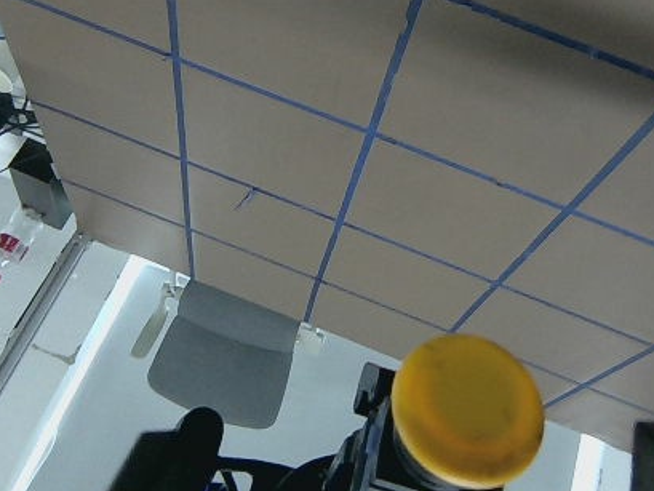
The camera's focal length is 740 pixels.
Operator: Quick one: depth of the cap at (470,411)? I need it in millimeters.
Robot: 254
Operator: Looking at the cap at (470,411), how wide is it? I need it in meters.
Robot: 0.05
